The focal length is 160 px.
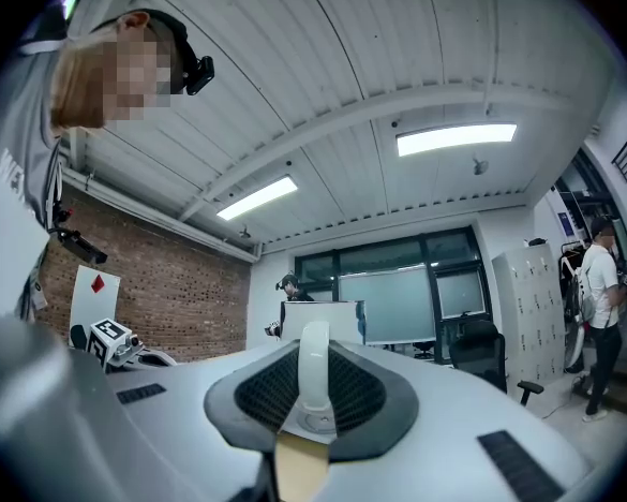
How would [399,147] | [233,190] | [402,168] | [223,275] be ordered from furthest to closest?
1. [223,275]
2. [233,190]
3. [402,168]
4. [399,147]

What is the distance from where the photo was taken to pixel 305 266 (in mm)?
3600

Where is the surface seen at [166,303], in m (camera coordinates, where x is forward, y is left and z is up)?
(2.001, 2.334, -0.793)

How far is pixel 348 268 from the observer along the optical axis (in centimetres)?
315.5

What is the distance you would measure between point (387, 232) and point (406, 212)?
0.470 meters

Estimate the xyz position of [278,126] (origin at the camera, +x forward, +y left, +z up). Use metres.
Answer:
(1.345, 0.340, 1.199)

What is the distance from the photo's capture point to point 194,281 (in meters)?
2.527

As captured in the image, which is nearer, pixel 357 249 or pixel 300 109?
pixel 300 109

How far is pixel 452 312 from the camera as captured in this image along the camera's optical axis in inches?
80.14

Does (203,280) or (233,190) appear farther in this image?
(203,280)

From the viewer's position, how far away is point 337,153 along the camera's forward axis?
1.652 meters

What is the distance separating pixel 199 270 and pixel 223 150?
85.27 inches

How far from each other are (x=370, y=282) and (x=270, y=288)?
6.718 feet

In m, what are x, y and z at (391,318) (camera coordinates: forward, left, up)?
(2.478, -1.333, -1.133)

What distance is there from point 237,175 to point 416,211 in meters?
2.702

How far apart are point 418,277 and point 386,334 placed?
3.698ft

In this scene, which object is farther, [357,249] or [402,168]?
[357,249]

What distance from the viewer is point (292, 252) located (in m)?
3.480

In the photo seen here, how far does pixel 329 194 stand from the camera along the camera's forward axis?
7.442 ft

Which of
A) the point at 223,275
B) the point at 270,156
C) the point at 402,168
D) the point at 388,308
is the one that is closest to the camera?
the point at 270,156

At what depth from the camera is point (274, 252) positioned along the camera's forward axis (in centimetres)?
364.5

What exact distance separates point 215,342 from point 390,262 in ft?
11.944

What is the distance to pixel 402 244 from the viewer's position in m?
2.837
